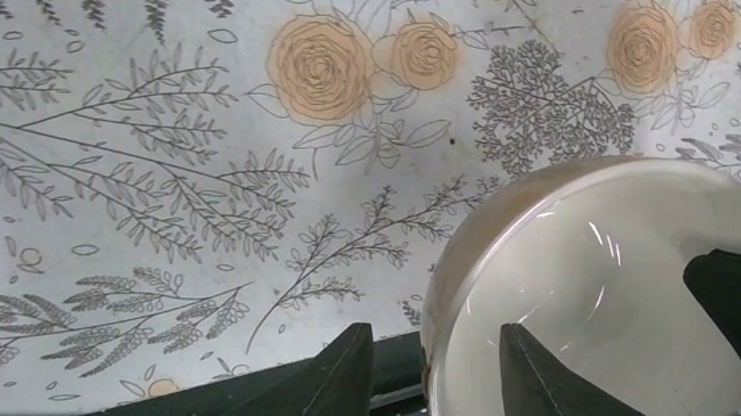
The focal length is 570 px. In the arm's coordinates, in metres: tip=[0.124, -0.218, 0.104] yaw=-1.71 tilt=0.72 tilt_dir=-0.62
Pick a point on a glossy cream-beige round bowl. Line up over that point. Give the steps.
Glossy cream-beige round bowl: pixel (567, 255)
Where the gripper would land: (439, 327)
Error right in the image ≈ 0.061 m
Error up in the image ≈ 0.005 m
Image right, in the arm's axes = (cos(yaw), sin(yaw)) = (cos(-1.71), sin(-1.71)) = (-0.139, -0.990)
Image up, in the arm's axes = (-sin(yaw), cos(yaw)) = (0.990, -0.139)
Move = error right · image right + error up · image up = 0.061 · (-0.139, -0.990) + 0.005 · (0.990, -0.139) = (-0.004, -0.061) m
Target = tip + move = (0.124, -0.218) + (-0.004, -0.061) = (0.120, -0.279) m
Length of the move = √((-0.004)² + (-0.061)²) = 0.061 m
Lined up to begin with (within 0.02 m)? 0.061 ≥ 0.02, so no
